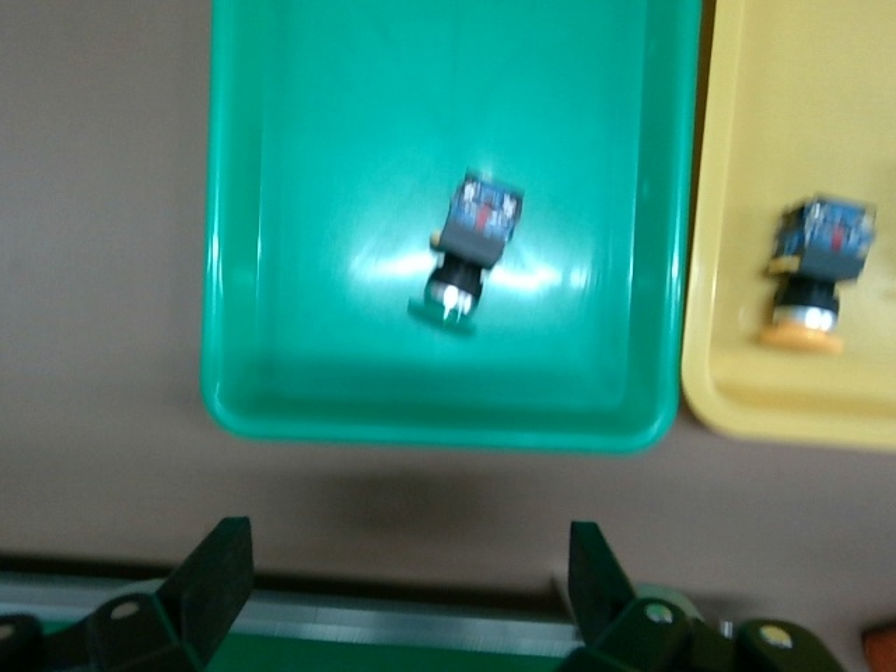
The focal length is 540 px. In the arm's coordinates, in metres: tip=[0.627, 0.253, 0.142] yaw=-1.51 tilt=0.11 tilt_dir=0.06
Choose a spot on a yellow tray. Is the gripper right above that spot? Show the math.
Yellow tray: at (801, 98)
Spot straight below the gripper: (428, 450)
Offset right in the image ~ 0.211 m
Offset up in the image ~ 0.193 m
Image right, in the arm's axes = (cos(yaw), sin(yaw)) = (cos(-1.51), sin(-1.51)) = (0.061, -0.998)
Image up, in the arm's axes = (-sin(yaw), cos(yaw)) = (0.998, 0.061)
Move = offset right * image right + offset up * image up = 0.211 * (0.061, -0.998) + 0.193 * (0.998, 0.061) = (0.205, -0.199) m
Target = tip + move = (0.627, 0.253) + (0.205, -0.199) = (0.832, 0.054) m
Length of the move = sqrt(0.205**2 + (-0.199)**2) = 0.286 m
Lined up (within 0.02 m)? 0.286 >= 0.02, so no
